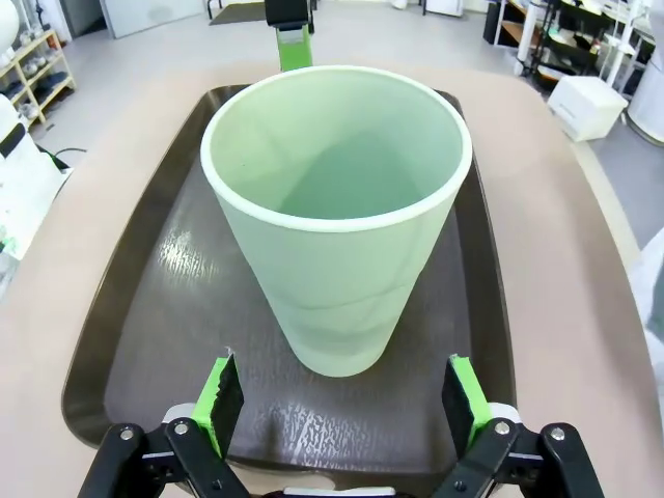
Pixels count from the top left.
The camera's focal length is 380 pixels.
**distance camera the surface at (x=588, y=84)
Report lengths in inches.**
The camera is separated from the surface at (x=588, y=84) by 64.7 inches.

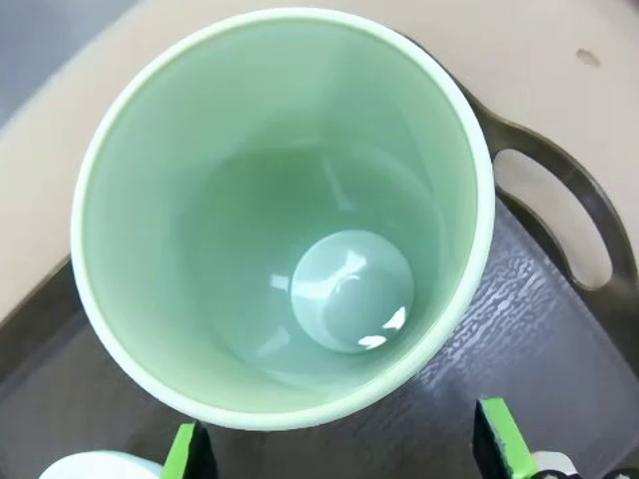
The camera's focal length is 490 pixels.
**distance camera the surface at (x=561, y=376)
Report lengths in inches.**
The camera is separated from the surface at (x=561, y=376) by 8.7 inches.

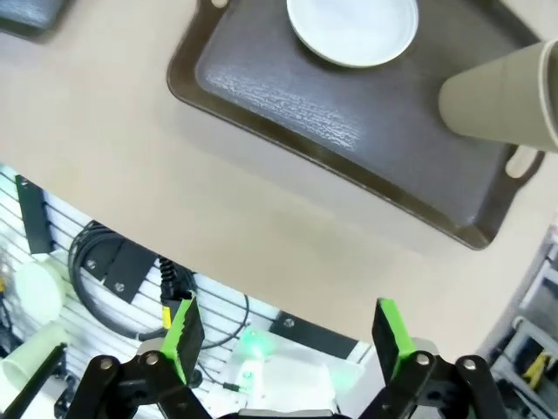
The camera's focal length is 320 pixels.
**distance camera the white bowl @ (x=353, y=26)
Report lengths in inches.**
The camera is separated from the white bowl @ (x=353, y=26) by 10.0 inches.

